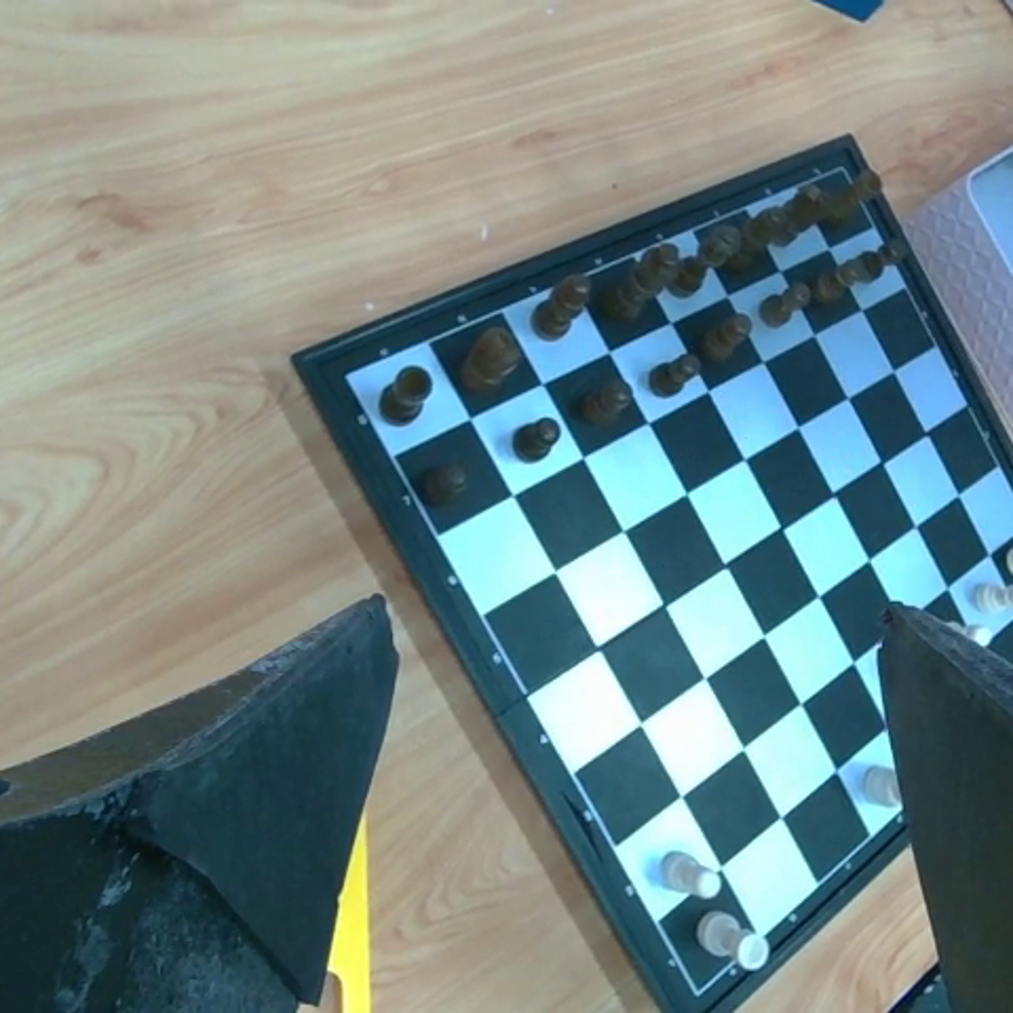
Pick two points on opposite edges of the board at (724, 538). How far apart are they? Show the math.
True size ~ 31.2 cm
Endpoints: (569, 245), (892, 855)
Apparent size = sqrt((892 - 569)**2 + (855 - 245)**2) = 690 px
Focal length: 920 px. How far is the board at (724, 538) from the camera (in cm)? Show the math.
Distance = focal length * true size / apparent size = 920 * 31.2 / 690 = 41.6 cm
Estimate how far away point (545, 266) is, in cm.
39.4
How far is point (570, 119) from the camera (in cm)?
43.7
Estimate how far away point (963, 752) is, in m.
0.112
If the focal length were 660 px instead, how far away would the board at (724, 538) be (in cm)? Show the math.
Distance = focal length * true size / apparent size = 660 * 31.2 / 690 = 29.8 cm
